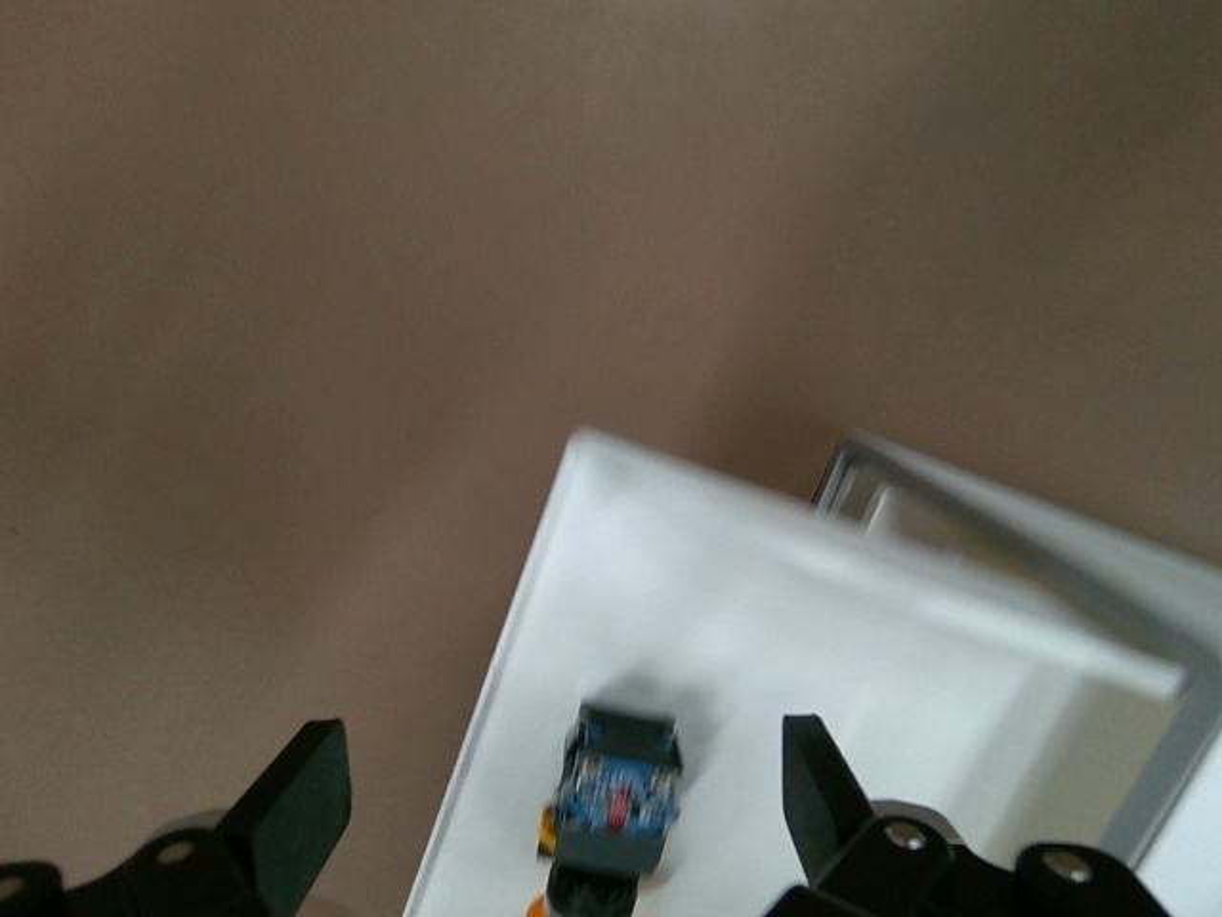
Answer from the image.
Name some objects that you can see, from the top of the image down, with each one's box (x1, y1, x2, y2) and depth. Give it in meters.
white plastic tray: [405, 434, 1176, 917]; 0.237 m
gray metal frame: [813, 437, 1222, 867]; 0.208 m
small toy vehicle: [538, 703, 682, 881]; 0.244 m

